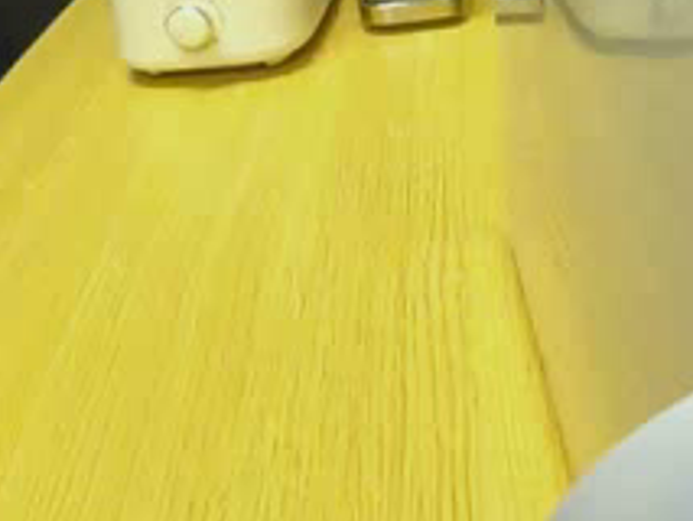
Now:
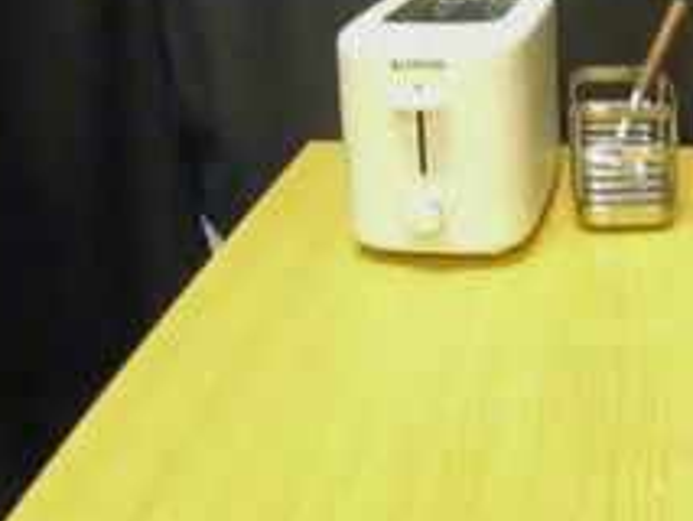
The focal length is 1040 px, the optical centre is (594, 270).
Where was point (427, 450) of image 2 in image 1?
[196, 271]
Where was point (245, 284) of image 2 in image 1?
[10, 128]
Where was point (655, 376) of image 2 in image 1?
[443, 173]
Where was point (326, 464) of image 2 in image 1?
[89, 297]
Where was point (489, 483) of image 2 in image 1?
[264, 298]
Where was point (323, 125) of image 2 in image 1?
out of view
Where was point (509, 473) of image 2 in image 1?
[285, 285]
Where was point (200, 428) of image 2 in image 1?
out of view
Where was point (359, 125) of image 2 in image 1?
out of view
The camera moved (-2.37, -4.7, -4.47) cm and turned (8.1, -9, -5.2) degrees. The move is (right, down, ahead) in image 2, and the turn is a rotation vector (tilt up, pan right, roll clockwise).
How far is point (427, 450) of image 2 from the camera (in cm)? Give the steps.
In image 1: (196, 271)
Lens distortion: too large to triangulate
Depth by eye ≈ 47.4 cm
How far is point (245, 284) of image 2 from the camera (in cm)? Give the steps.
In image 1: (10, 128)
Lens distortion: too large to triangulate
Depth by eye ≈ 62.1 cm
